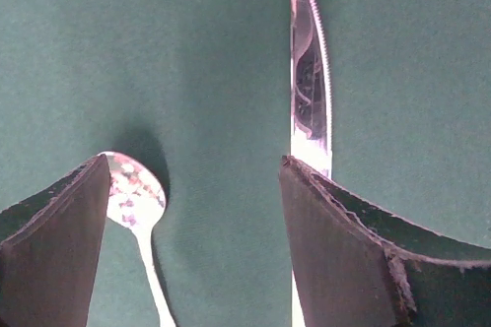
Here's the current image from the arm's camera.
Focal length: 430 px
Q1. Please report the left/right offset of the spoon @ [137, 196] from the gripper. No need to be exact.
A1. left 27 millimeters

Q2. How far is the knife from where the fingertips are? No need to be exact.
A2. 74 millimeters

Q3. Given the gripper's current pointing direction, how far ahead of the fingertips is the spoon @ [137, 196]? No need to be exact.
A3. 15 millimeters

